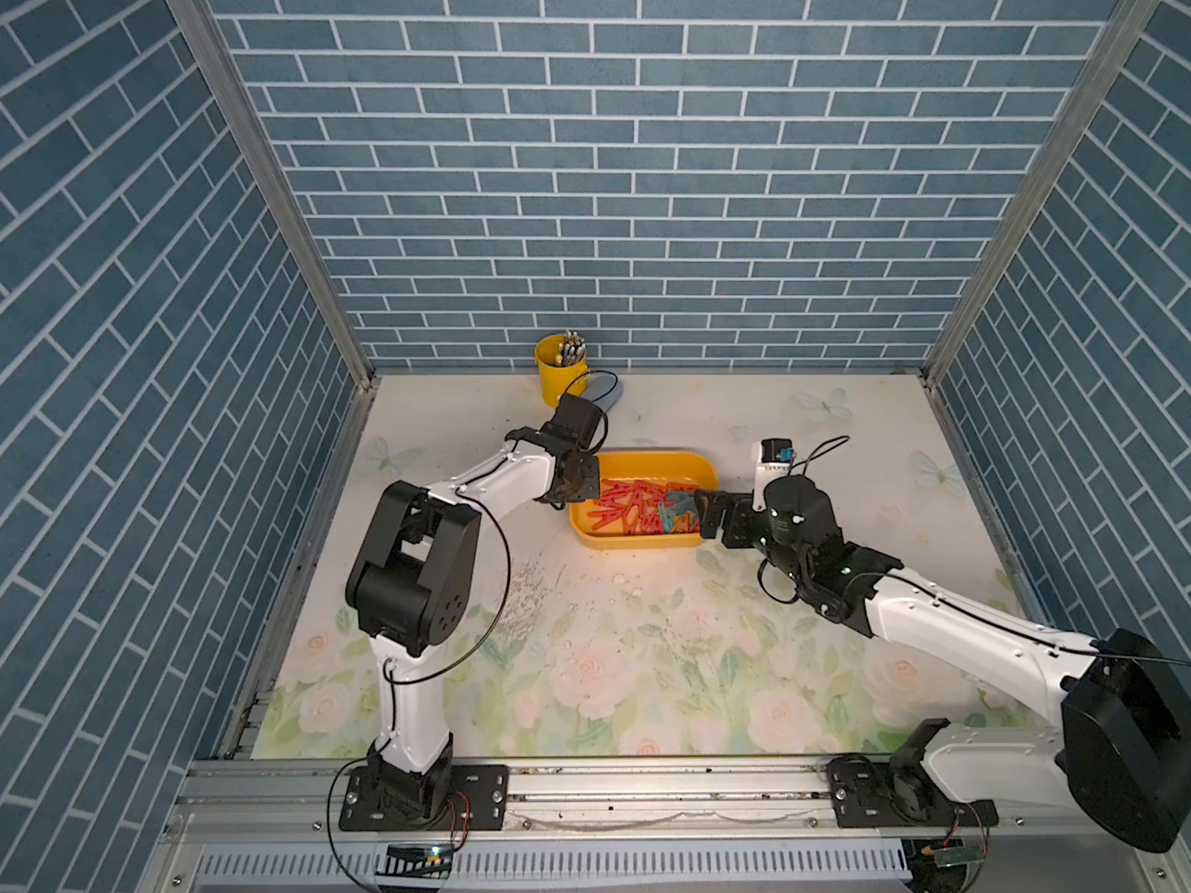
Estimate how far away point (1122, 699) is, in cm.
48.0
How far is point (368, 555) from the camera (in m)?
0.535
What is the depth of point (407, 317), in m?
1.161
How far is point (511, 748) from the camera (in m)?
0.794
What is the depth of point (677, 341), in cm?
122.0
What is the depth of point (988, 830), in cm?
71.5
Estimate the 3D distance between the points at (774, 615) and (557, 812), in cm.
40.3
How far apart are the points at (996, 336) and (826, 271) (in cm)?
32.5
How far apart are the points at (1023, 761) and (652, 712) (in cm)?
44.2
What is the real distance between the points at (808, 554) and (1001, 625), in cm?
18.3
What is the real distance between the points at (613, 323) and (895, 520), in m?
0.623
